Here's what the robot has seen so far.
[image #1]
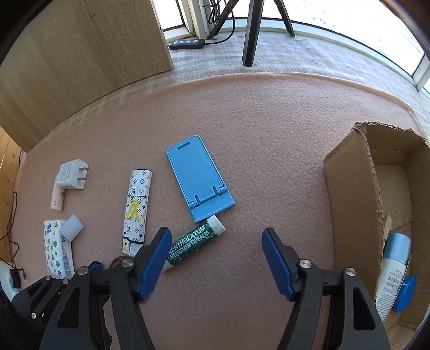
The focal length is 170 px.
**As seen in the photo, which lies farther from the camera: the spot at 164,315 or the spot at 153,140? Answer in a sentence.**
Between the spot at 164,315 and the spot at 153,140, the greater distance from the camera belongs to the spot at 153,140.

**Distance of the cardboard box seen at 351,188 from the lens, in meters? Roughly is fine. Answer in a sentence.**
The picture puts the cardboard box seen at 351,188 at a depth of 0.09m.

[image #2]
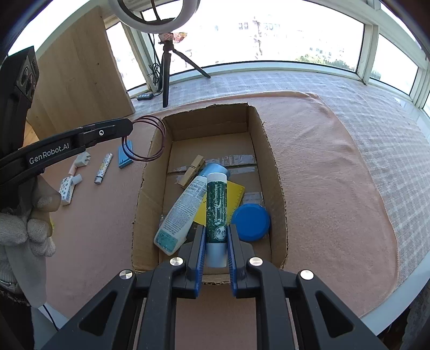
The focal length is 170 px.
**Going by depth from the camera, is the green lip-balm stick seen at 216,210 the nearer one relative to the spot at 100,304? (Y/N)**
N

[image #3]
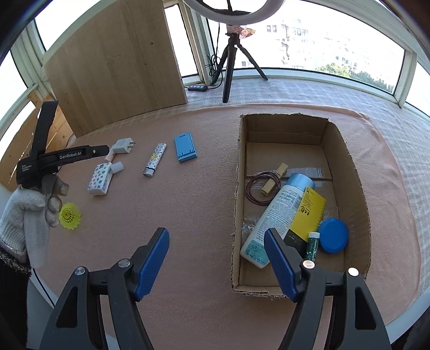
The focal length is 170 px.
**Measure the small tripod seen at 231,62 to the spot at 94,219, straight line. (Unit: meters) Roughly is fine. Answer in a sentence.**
As the crow flies, the small tripod seen at 231,62 to the spot at 94,219 is 0.49m.

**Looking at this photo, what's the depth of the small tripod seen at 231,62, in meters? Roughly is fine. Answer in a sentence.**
The z-distance from the camera to the small tripod seen at 231,62 is 0.33m.

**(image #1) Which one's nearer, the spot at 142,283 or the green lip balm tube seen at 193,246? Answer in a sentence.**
The nearer to the camera, of the spot at 142,283 and the green lip balm tube seen at 193,246, is the spot at 142,283.

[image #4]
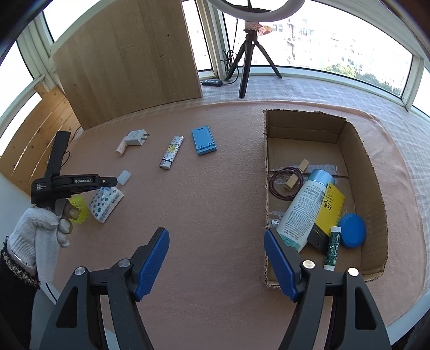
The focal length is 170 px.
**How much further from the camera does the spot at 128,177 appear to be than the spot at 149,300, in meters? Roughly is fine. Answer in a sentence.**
The depth of the spot at 128,177 minus the depth of the spot at 149,300 comes out to 0.12m.

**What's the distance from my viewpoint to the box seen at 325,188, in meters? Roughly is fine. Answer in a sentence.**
The depth at the box seen at 325,188 is 0.19m.

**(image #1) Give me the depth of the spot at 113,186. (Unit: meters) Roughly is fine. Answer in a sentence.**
The distance from the camera to the spot at 113,186 is 0.16m.

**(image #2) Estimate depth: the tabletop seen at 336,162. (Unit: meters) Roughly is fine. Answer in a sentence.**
The estimated depth of the tabletop seen at 336,162 from the camera is 0.24m.

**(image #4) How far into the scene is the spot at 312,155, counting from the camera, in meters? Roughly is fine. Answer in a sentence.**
The spot at 312,155 appears at a camera distance of 0.25m.

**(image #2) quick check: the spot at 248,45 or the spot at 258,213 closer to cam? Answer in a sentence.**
Between the spot at 248,45 and the spot at 258,213, the one that comes first in depth is the spot at 258,213.

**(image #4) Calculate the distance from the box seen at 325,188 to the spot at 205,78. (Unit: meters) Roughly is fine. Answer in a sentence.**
The actual distance between the box seen at 325,188 and the spot at 205,78 is close to 0.50m.

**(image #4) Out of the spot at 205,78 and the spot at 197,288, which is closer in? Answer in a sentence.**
In the comparison between the spot at 205,78 and the spot at 197,288, the closer to the camera is the spot at 197,288.

